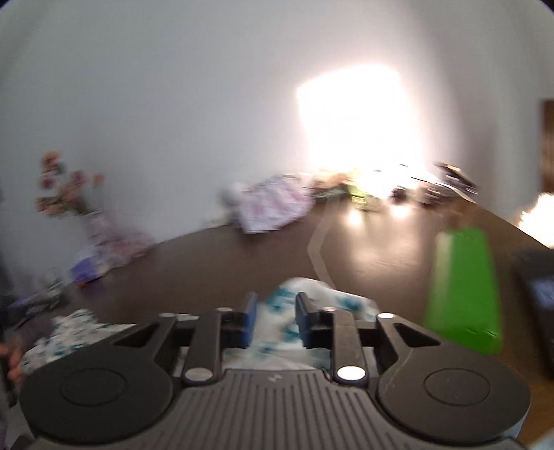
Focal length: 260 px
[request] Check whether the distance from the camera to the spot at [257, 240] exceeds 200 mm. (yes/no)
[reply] yes
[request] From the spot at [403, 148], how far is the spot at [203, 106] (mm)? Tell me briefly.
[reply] Around 695 mm, point to point.
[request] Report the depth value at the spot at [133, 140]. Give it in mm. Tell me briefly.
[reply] About 894 mm.
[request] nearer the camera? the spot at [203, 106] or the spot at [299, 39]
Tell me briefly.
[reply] The spot at [299, 39] is in front.
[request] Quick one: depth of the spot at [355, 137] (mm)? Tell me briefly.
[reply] It's 784 mm away.
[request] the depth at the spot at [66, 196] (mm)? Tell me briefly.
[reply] That's 853 mm.
